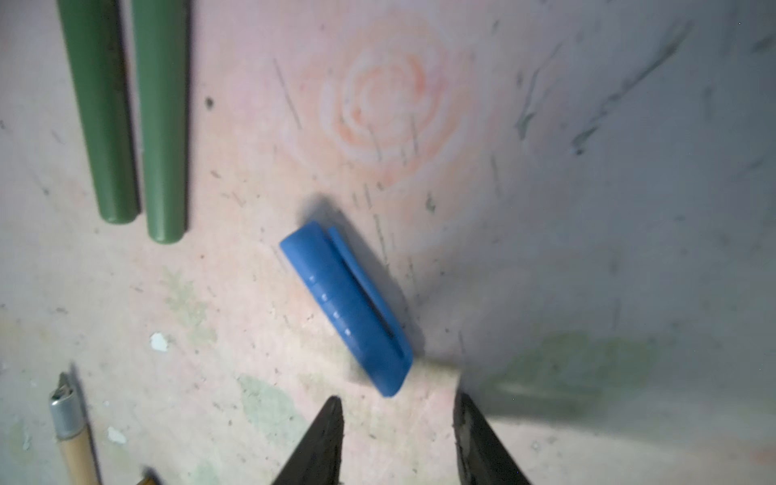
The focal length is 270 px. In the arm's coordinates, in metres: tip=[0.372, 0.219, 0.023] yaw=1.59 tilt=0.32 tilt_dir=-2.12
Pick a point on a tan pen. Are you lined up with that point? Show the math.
Tan pen: at (71, 428)
Spot straight below the gripper: (397, 391)
Offset right in the image ≈ -0.196 m
Offset up in the image ≈ -0.061 m
Image right, in the arm's axes = (cos(yaw), sin(yaw)) = (cos(1.59), sin(1.59)) = (-0.019, 1.000)
Image up, in the arm's axes = (-sin(yaw), cos(yaw)) = (-1.000, -0.019)
Move = offset right × image right + offset up × image up = -0.196 × (-0.019, 1.000) + (-0.061) × (-1.000, -0.019) = (0.065, -0.195) m
Goal = tip + move = (0.372, 0.219) + (0.065, -0.195) = (0.437, 0.024) m
Distance to move = √(0.065² + (-0.195)²) = 0.206 m
Lined up (within 0.02 m)? 0.206 ≥ 0.02, so no
